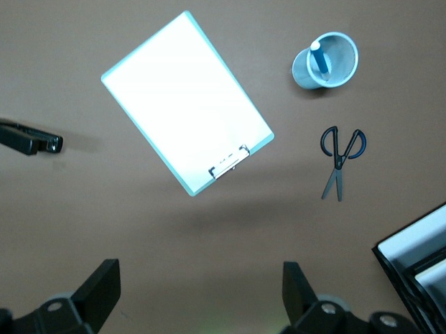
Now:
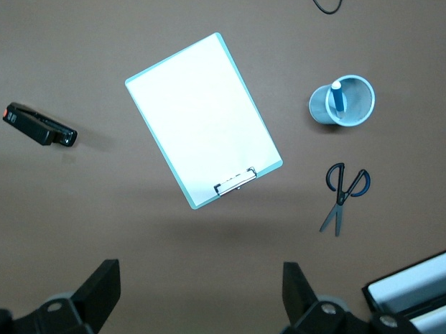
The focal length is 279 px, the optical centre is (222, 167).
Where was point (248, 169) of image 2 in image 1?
[240, 148]
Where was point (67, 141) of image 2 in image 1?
[53, 147]
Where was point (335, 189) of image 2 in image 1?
[332, 154]
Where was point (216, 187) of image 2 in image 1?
[211, 171]
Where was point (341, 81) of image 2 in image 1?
[320, 41]
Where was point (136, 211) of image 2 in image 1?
[136, 207]
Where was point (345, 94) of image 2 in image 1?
[327, 54]
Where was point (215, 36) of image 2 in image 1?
[184, 15]
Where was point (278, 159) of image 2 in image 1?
[269, 133]
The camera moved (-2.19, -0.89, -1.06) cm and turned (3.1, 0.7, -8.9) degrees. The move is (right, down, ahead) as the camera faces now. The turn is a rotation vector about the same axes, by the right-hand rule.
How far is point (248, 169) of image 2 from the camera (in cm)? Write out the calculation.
Match in image 1: (240, 148)
Lens distortion: small
Without the rotation = (240, 148) rotated by (-3.1, -0.7, 8.9) degrees = (238, 166)
Disparity in x = 238 - 248 = -10 px
Pixels from centre = 238 - 222 = 16 px
Depth = (focal length * move right - pixels from centre * move ahead) / disparity = (279 * (-2.19) - 16 * (-1.06)) / (-10) = (-611.01 - (-16.96)) / (-10) = -594.05 / (-10) = 59.4 cm
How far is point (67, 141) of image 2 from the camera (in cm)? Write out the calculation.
Match in image 1: (53, 147)
Lens distortion: small
Without the rotation = (53, 147) rotated by (-3.1, -0.7, 8.9) degrees = (53, 136)
Disparity in x = 53 - 67 = -14 px
Pixels from centre = 53 - 222 = -169 px
Depth = (focal length * move right - pixels from centre * move ahead) / disparity = (279 * (-2.19) - (-169) * (-1.06)) / (-14) = (-611.01 - 179.14) / (-14) = -790.15 / (-14) = 56.4 cm
